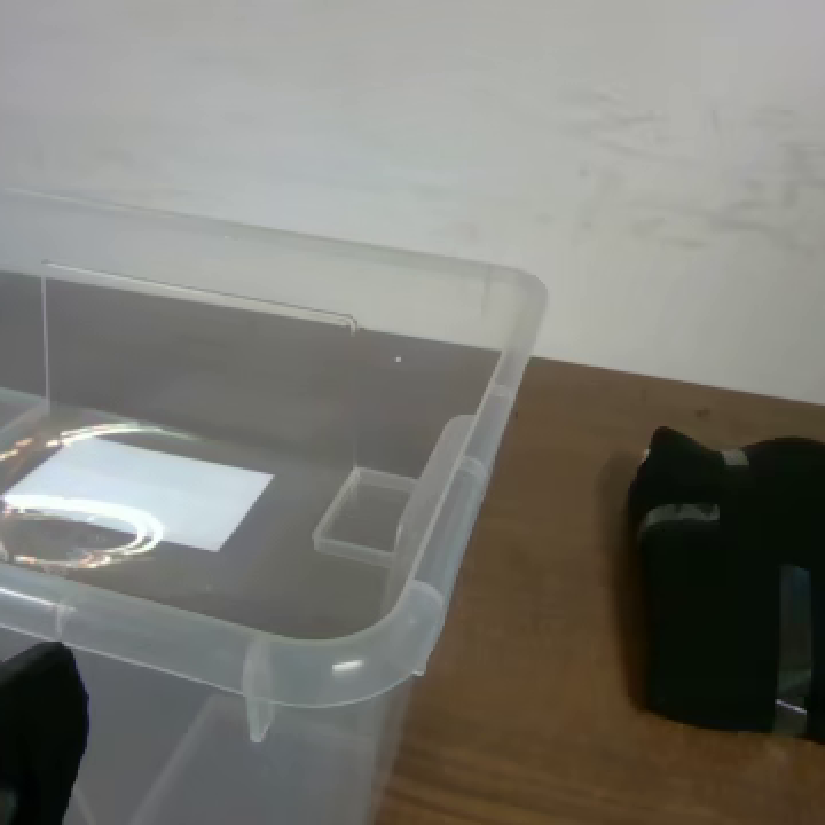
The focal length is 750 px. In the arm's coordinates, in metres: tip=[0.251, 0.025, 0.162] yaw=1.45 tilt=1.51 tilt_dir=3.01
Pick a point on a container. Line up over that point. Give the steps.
Container: at (106, 427)
Where the gripper would land: below the picture
Error right in the picture ≈ -0.189 m
Error up in the picture ≈ 0.326 m
Picture right, in the arm's axes = (cos(yaw), sin(yaw)) = (cos(1.45), sin(1.45)) = (0.121, 0.993)
Picture up, in the arm's axes = (-sin(yaw), cos(yaw)) = (-0.993, 0.121)
Move = error right × picture right + error up × picture up = -0.189 × (0.121, 0.993) + 0.326 × (-0.993, 0.121) = (-0.347, -0.148) m
Target = tip + move = (0.251, 0.025) + (-0.347, -0.148) = (-0.096, -0.123) m
Distance to move = √((-0.347)² + (-0.148)²) = 0.377 m
Lined up before the move (within 0.02 m)? 0.377 ≥ 0.02, so no
